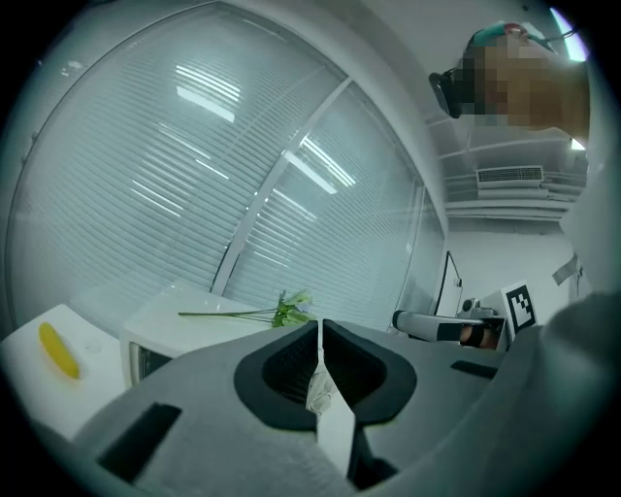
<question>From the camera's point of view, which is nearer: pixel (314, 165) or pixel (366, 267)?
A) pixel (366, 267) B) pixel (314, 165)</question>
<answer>B</answer>
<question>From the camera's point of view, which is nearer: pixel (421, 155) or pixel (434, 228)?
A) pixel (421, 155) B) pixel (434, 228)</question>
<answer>A</answer>
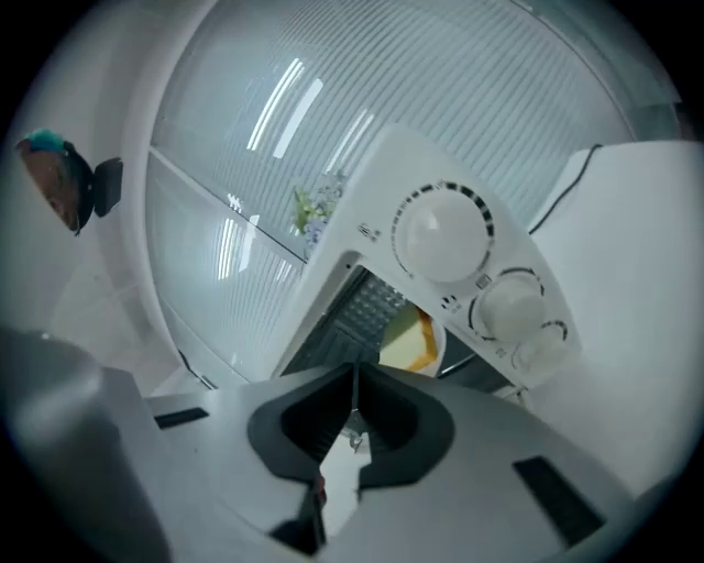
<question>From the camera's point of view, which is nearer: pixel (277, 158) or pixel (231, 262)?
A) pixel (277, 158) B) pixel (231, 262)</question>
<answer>A</answer>
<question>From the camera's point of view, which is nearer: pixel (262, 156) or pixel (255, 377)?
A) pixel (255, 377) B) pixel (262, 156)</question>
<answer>B</answer>
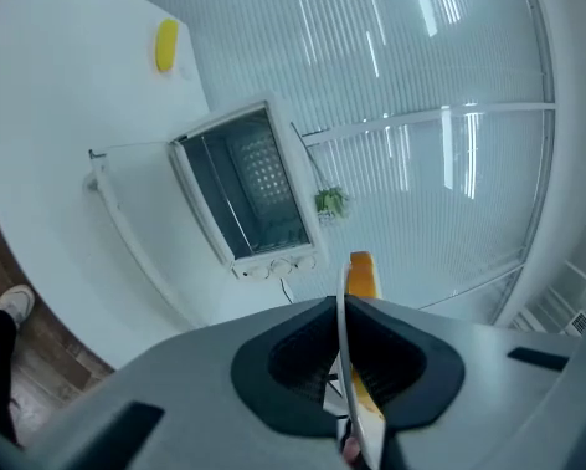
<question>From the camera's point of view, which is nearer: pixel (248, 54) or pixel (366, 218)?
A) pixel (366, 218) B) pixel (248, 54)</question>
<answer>B</answer>
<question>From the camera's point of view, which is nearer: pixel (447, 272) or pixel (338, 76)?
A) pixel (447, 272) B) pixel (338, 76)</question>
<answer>B</answer>
